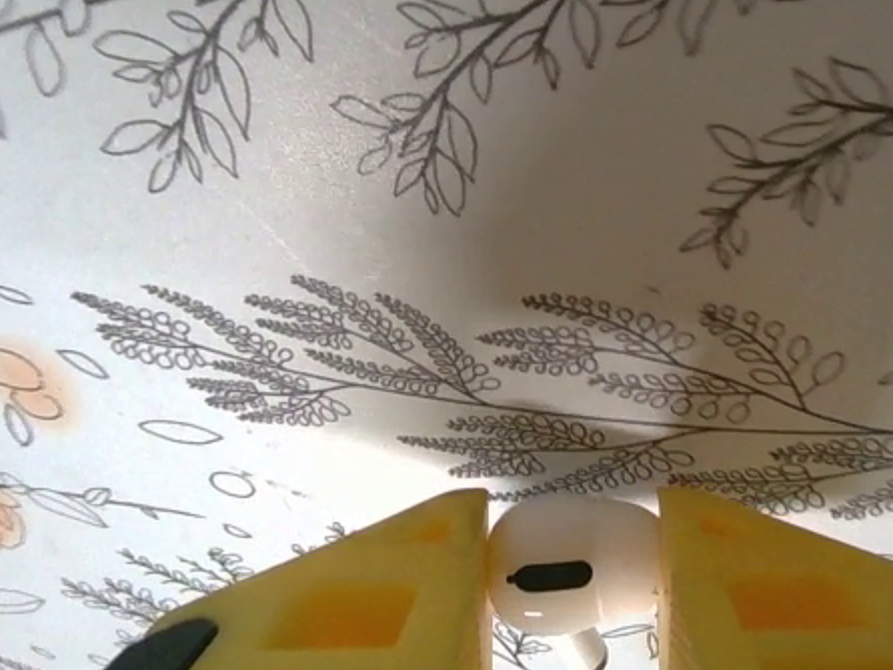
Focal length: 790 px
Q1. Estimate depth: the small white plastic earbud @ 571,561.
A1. 84 millimetres

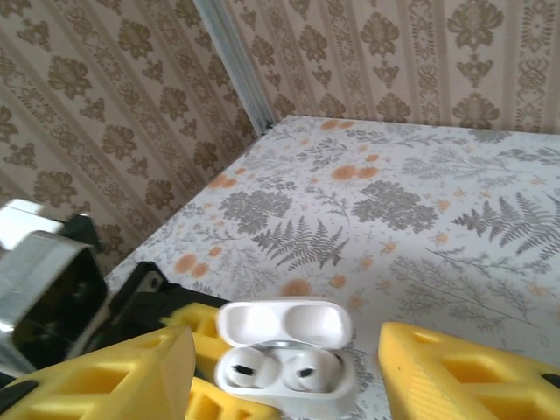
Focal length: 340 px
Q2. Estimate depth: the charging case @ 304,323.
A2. 145 millimetres

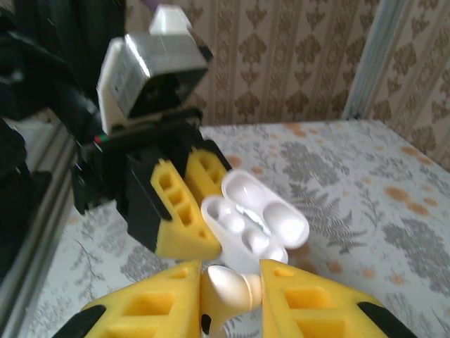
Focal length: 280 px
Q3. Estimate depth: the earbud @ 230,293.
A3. 81 millimetres

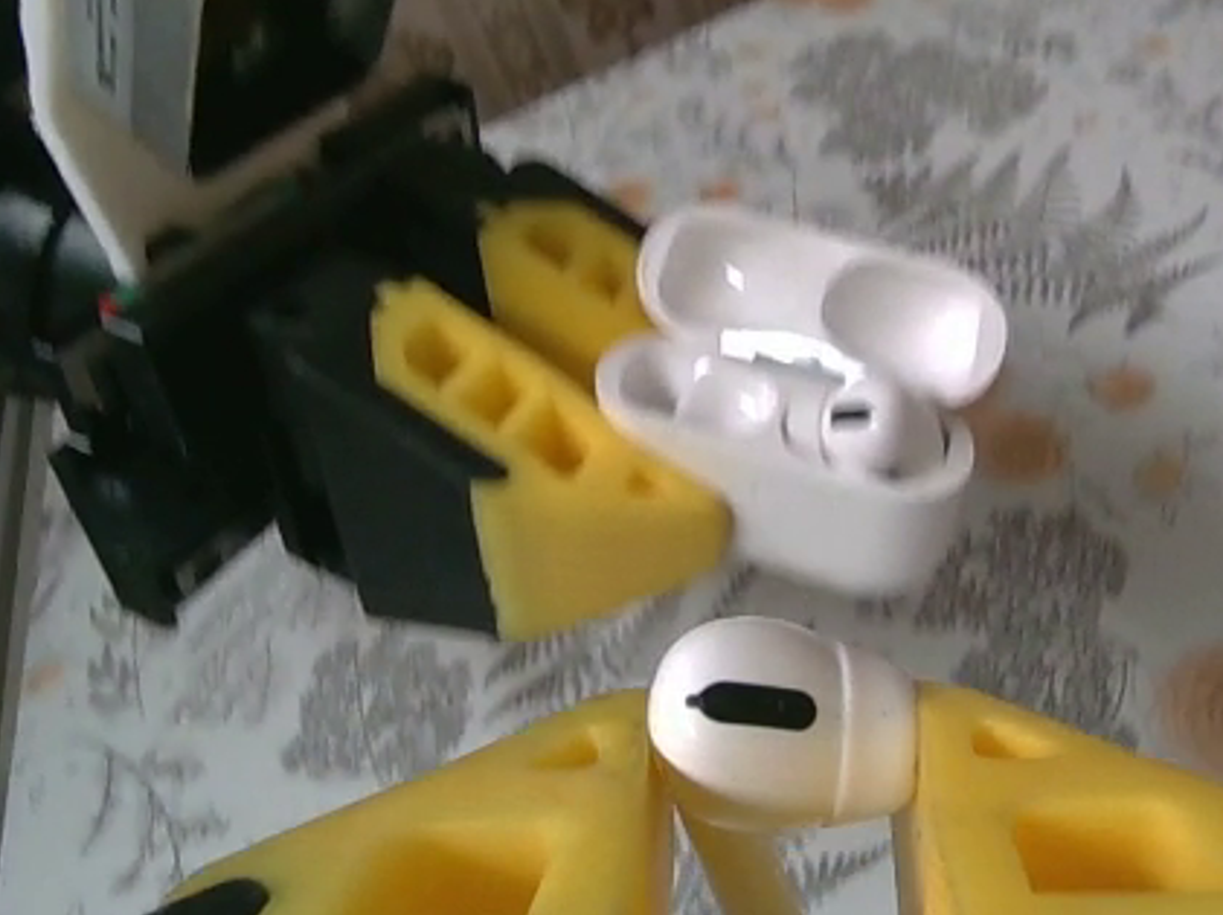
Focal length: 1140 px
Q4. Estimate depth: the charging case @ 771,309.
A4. 182 millimetres

